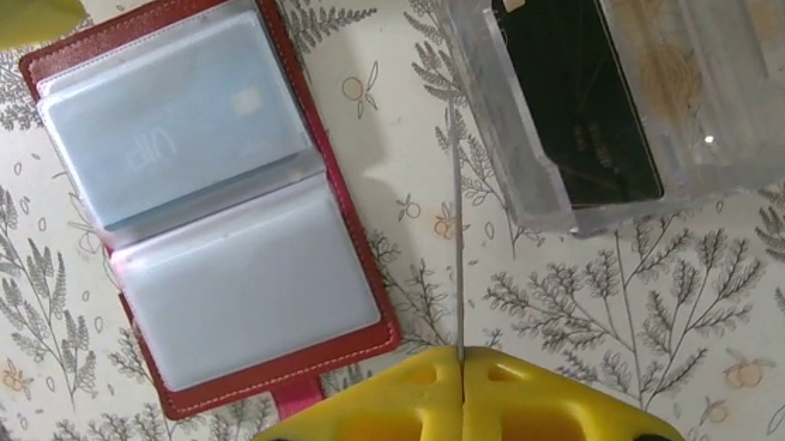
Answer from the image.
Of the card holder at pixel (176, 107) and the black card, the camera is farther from the card holder.
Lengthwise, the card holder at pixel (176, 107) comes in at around 15.6 centimetres.
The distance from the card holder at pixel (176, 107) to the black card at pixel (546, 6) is 14.1 centimetres.
